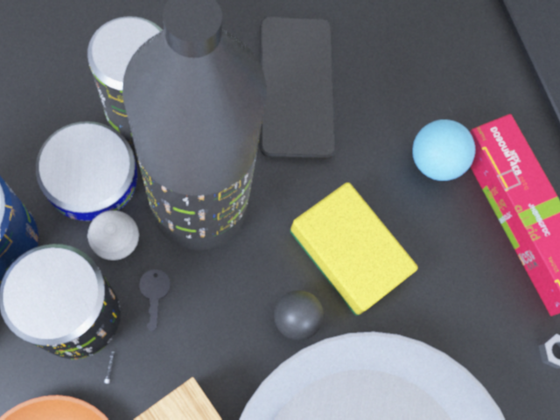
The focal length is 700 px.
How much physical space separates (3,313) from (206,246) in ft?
0.615

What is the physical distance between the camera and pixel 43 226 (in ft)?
2.072

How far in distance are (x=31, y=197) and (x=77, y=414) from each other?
0.199 m

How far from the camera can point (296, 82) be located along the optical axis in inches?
27.17

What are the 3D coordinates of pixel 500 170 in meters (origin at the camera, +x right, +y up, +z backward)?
(0.204, 0.037, -0.650)

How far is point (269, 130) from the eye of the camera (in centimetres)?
67.2

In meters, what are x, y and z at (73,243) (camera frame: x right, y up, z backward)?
(-0.184, -0.030, -0.630)

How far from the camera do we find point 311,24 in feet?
2.335

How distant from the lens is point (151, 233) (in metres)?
0.639

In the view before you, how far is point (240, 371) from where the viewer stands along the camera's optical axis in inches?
24.03

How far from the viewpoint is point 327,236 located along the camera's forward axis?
62.2 cm

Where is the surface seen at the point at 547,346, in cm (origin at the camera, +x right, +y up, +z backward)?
(24.0, -12.2, -63.0)

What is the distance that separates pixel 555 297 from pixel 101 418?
1.335ft

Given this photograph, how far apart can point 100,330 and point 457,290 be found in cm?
32.3

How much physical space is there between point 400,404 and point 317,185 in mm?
212

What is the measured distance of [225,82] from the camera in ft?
1.287

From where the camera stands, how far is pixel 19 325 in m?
0.498
